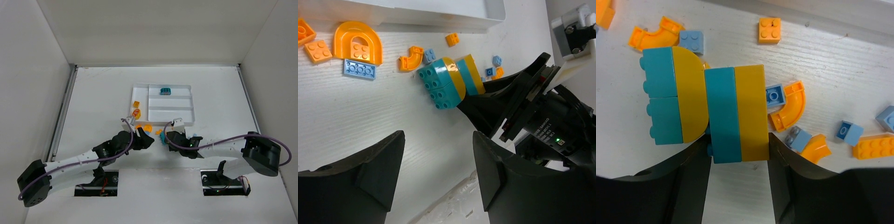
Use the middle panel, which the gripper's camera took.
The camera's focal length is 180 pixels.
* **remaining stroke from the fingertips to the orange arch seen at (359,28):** 10.7 cm
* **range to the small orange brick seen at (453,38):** 27.7 cm
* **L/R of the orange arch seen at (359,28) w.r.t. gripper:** left
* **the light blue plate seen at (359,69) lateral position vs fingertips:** left: 8.7 cm
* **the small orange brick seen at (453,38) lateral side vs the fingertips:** right
